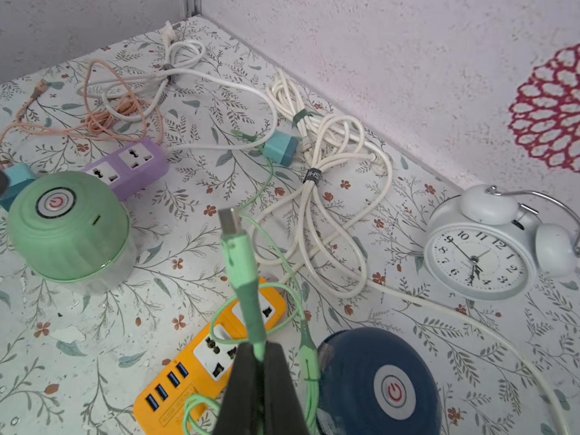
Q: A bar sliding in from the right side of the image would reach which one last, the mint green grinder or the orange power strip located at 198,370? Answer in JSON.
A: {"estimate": "the mint green grinder"}
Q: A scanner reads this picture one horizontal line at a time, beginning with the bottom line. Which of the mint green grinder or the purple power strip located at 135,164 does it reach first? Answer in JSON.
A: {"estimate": "the mint green grinder"}
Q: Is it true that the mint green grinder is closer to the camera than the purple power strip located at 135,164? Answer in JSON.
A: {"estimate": "yes"}
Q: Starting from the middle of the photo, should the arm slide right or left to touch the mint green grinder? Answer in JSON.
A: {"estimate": "left"}
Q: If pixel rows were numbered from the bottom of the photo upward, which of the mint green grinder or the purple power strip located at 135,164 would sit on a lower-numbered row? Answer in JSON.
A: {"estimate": "the mint green grinder"}
